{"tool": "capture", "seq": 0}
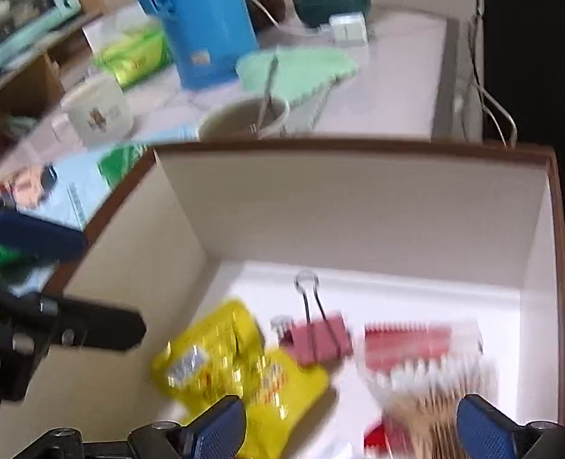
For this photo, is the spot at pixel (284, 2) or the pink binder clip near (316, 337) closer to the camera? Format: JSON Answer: {"estimate": "pink binder clip near (316, 337)"}
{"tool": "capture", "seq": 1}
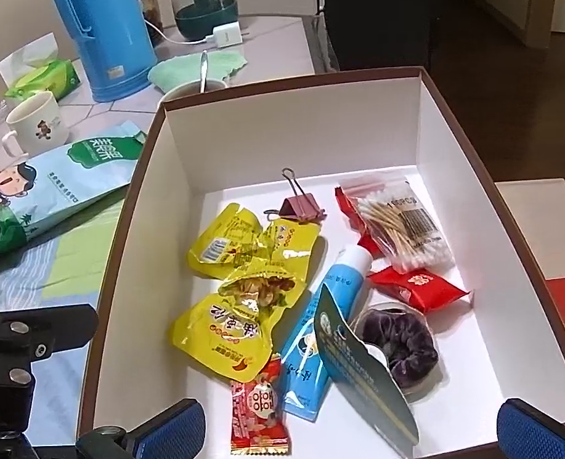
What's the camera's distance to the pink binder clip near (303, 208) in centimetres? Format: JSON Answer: {"estimate_cm": 41.5}
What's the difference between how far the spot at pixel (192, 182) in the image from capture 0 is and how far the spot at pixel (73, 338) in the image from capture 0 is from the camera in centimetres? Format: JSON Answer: {"estimate_cm": 16.3}
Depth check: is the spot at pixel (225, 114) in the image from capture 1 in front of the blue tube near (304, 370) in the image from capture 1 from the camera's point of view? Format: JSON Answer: {"estimate": false}
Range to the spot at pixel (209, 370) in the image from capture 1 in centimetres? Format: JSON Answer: {"estimate_cm": 33.8}
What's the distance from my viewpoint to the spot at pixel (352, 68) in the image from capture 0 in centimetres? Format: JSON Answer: {"estimate_cm": 56.7}
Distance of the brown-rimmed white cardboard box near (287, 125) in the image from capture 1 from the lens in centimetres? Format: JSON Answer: {"estimate_cm": 43.5}
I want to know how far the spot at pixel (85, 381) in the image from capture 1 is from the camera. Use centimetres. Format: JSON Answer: {"estimate_cm": 21.1}
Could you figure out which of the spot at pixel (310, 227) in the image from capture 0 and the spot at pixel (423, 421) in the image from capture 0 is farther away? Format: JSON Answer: {"estimate": "spot at pixel (310, 227) in the image from capture 0"}
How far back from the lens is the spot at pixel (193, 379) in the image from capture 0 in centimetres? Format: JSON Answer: {"estimate_cm": 28.1}
